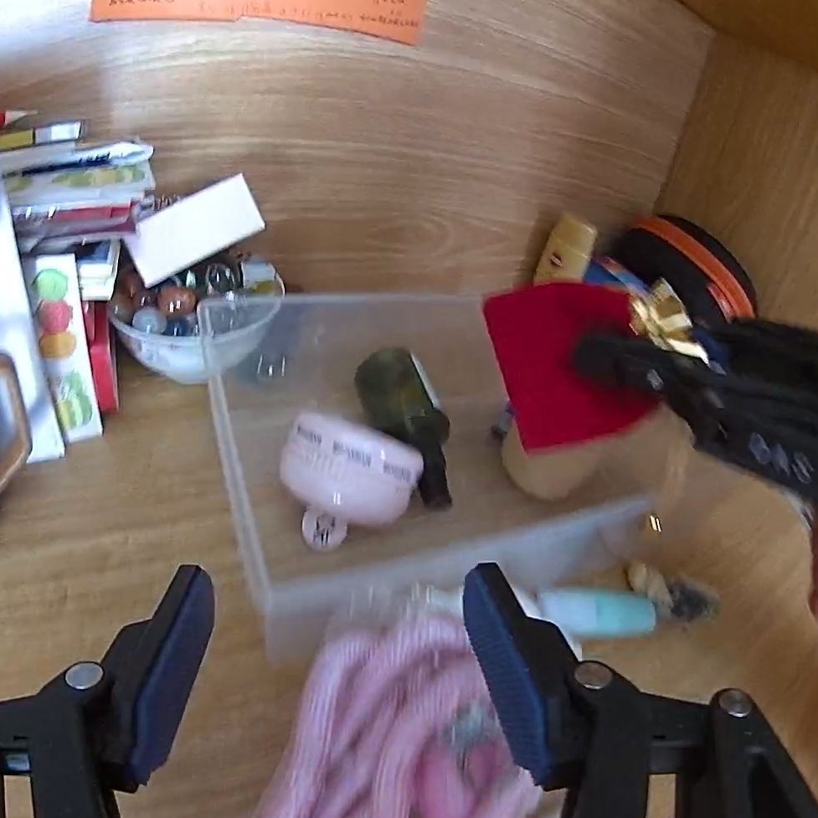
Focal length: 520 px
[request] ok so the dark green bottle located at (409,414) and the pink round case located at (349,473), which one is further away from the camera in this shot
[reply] The dark green bottle
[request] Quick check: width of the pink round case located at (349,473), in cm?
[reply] 5.7 cm
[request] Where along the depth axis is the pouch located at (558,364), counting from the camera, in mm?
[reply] 198 mm
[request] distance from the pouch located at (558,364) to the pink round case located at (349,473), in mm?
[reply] 97 mm
